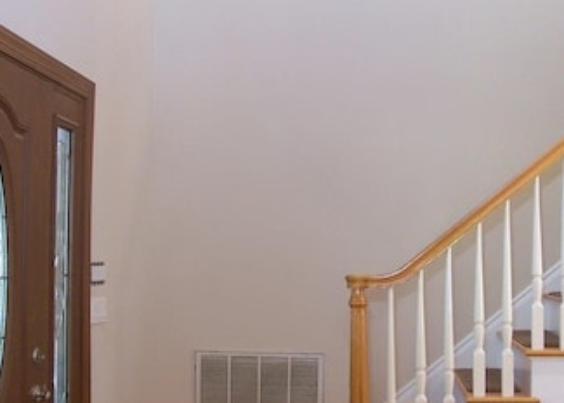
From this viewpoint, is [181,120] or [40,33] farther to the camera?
[181,120]

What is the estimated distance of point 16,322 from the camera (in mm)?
2897

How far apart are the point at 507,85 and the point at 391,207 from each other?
94 centimetres

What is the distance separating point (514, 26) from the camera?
167 inches

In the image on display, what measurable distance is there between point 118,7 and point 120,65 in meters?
0.28

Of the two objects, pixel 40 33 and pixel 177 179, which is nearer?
pixel 40 33

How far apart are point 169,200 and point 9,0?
1706 millimetres

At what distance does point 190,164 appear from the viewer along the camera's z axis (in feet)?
14.6

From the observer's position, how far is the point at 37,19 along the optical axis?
3144 millimetres

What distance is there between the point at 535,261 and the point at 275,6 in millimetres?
2135

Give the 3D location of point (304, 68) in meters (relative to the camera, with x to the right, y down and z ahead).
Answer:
(0.14, -0.74, 4.40)

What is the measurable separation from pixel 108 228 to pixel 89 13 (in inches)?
39.3

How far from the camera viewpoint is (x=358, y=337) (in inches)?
129

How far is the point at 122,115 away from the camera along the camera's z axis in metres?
4.06

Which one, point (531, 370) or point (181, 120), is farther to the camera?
point (181, 120)

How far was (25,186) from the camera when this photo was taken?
300 cm

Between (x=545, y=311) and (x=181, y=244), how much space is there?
2083mm

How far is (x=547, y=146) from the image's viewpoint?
4.15m

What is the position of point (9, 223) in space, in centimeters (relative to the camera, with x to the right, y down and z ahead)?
(-96, 8, 288)

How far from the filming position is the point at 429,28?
4315mm

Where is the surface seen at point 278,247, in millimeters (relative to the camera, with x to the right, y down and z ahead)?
(-15, 262, 4346)
